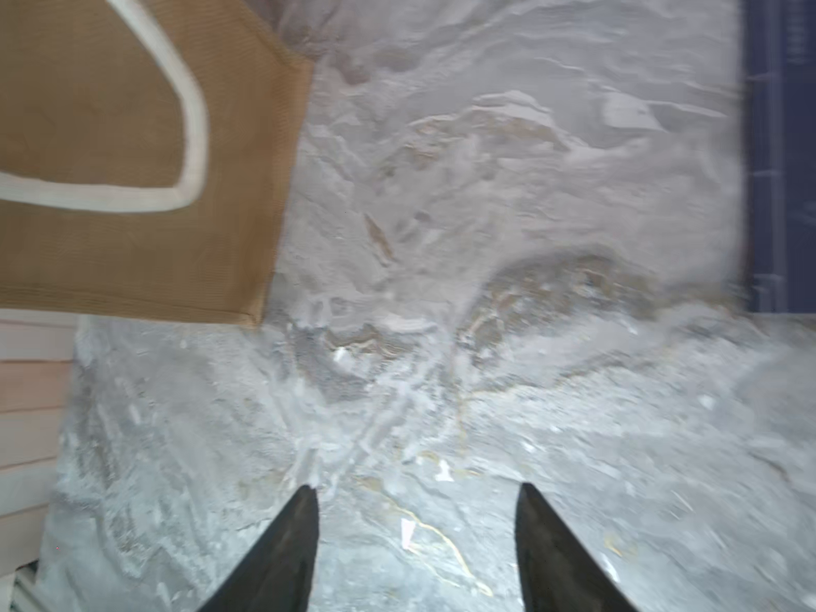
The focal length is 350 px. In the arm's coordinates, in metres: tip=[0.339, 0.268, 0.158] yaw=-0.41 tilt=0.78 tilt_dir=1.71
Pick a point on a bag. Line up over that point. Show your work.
Bag: pixel (102, 243)
Where the gripper would land: (526, 433)
Gap right in the image ~ -0.239 m
Gap up in the image ~ 0.111 m
Image right, in the arm's axes = (cos(yaw), sin(yaw)) = (cos(-0.41), sin(-0.41)) = (0.917, -0.399)
Image up, in the arm's axes = (-sin(yaw), cos(yaw)) = (0.399, 0.917)
Move = gap right * image right + gap up * image up = -0.239 * (0.917, -0.399) + 0.111 * (0.399, 0.917) = (-0.175, 0.197) m
New position = tip + move = (0.339, 0.268) + (-0.175, 0.197) = (0.164, 0.465) m
Length of the move = sqrt((-0.175)**2 + 0.197**2) = 0.264 m
Lined up before moving (within 0.02 m)? 0.264 >= 0.02, so no
